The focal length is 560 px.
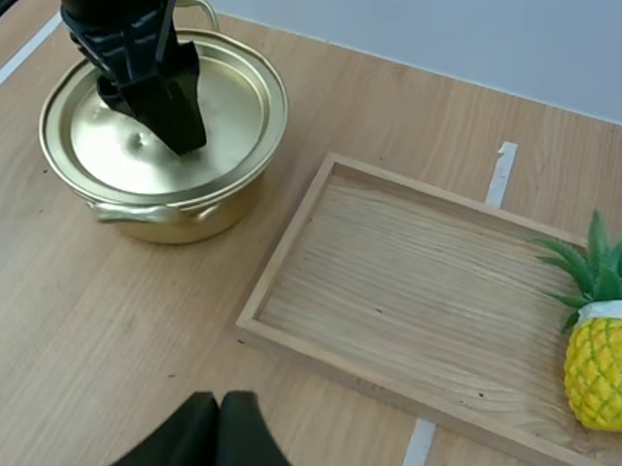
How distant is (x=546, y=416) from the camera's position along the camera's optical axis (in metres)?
0.341

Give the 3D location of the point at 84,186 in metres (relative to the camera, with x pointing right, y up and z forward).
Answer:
(-0.143, 0.029, 0.348)

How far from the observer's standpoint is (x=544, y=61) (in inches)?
18.78

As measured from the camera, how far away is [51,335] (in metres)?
0.368

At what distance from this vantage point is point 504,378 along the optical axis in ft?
1.162

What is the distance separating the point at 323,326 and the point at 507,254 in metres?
0.145

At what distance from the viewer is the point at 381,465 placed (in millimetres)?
329

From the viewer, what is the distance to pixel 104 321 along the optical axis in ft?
1.234

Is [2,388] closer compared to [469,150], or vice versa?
[2,388]

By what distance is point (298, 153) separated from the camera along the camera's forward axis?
465mm

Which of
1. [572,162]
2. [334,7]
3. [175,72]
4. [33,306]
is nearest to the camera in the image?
[175,72]

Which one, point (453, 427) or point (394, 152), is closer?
point (453, 427)

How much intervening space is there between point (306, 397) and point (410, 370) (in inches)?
2.70

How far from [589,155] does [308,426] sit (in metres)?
0.323

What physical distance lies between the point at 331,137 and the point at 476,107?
133 millimetres

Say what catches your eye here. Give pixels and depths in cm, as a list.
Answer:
- table (38, 305): 38.1 cm
- wooden tray (426, 276): 39.4 cm

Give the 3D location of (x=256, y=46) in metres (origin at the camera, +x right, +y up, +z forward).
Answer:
(-0.053, 0.176, 0.539)

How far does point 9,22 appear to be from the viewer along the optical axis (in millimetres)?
553
